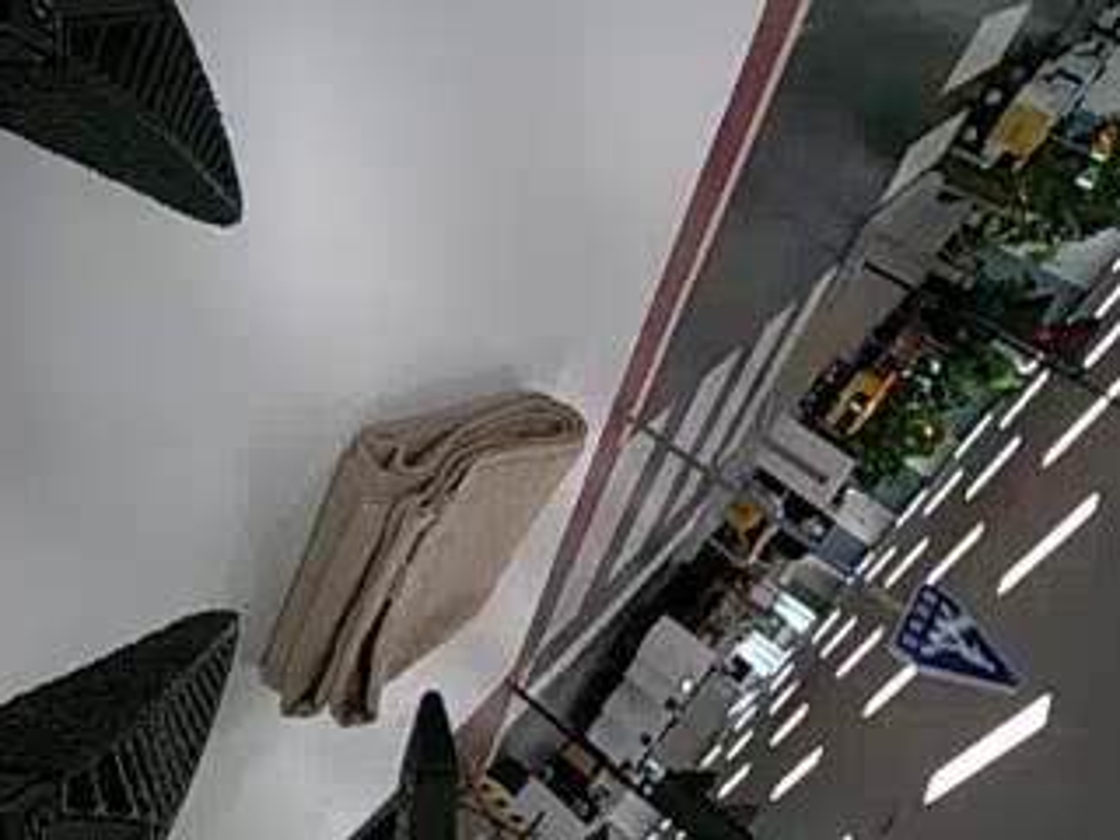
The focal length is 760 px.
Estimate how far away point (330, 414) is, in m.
0.343
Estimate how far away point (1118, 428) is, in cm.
591.4
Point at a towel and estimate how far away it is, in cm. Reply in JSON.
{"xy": [414, 540], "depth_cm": 38.4}
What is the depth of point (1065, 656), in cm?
426.9
